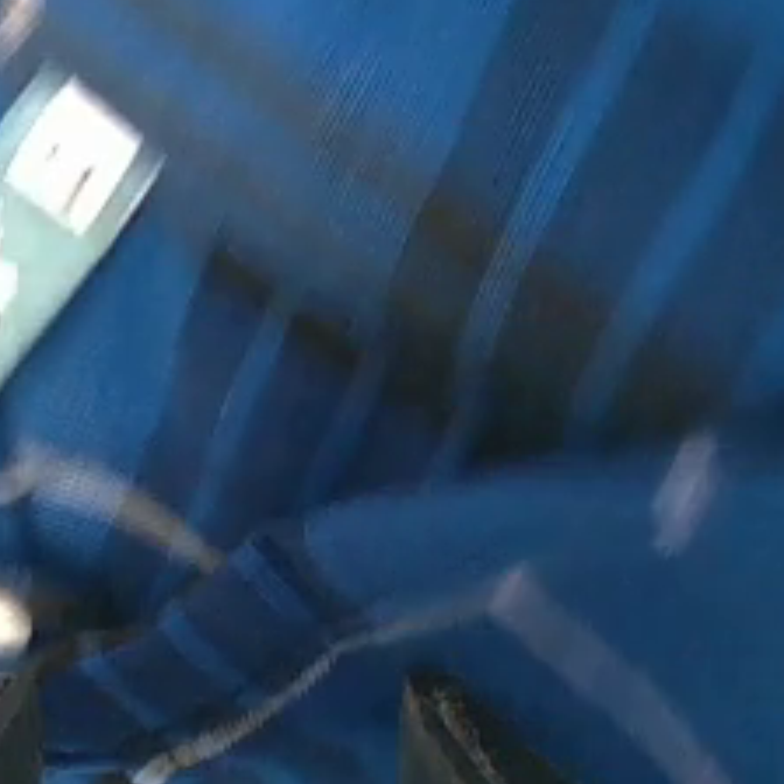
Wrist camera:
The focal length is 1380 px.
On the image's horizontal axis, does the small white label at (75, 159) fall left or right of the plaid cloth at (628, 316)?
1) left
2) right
1)
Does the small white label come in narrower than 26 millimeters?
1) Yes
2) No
1)
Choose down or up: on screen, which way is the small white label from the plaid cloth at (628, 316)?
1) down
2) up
2)
